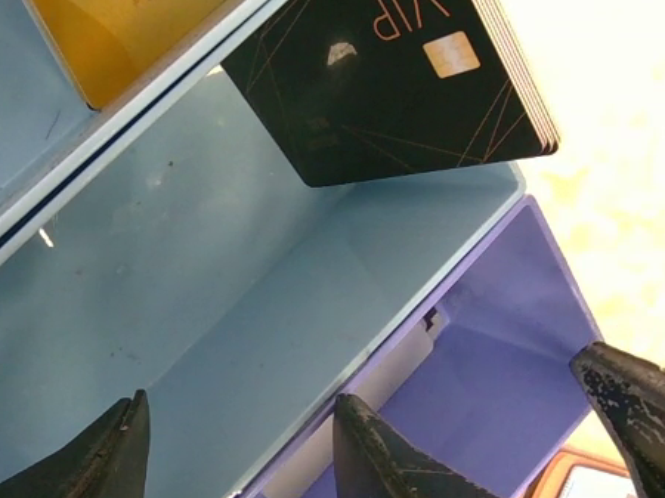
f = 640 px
- Does nudging the black card at (x=368, y=76) toward the left edge of the picture mean closing in on the yellow-gold card at (x=116, y=18) sideways?
= yes
- If the black card at (x=368, y=76) were nudged slightly to the right from the camera's view, would the black card at (x=368, y=76) and the yellow-gold card at (x=116, y=18) end up closer together or further apart?
= further apart
